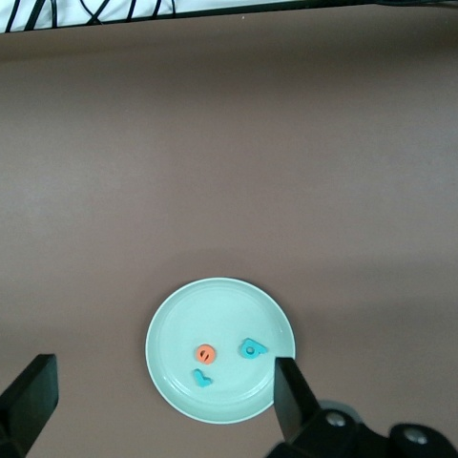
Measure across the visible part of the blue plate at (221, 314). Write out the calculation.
Actual size ≈ 19.8 cm
Opposite edges: (187, 415), (248, 284)
Size in the image = √((248 - 187)² + (415 - 284)²) = 145 px
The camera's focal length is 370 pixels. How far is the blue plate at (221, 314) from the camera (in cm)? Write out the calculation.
Distance = focal length · actual size / size in the image = 370 · 19.8 / 145 = 50.5 cm
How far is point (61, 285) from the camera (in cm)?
52.3
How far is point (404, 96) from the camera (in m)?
0.483
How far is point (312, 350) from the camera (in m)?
0.504
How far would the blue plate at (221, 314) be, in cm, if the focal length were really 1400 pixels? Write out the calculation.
Distance = focal length · actual size / size in the image = 1400 · 19.8 / 145 = 191.2 cm
